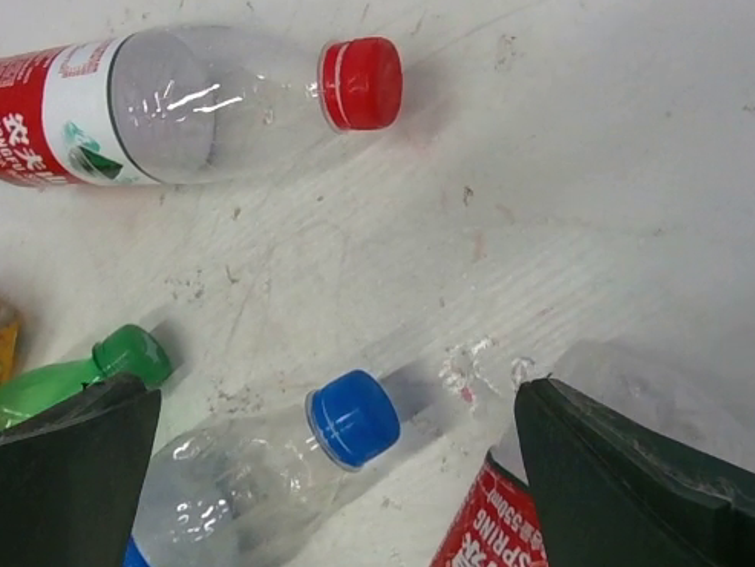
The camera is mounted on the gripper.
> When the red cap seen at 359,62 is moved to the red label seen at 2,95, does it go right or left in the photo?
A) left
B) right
A
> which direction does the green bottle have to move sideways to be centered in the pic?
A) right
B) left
A
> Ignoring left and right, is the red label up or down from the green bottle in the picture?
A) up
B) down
A
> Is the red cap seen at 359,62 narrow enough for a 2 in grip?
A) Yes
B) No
A
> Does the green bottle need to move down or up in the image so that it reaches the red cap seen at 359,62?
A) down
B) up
B
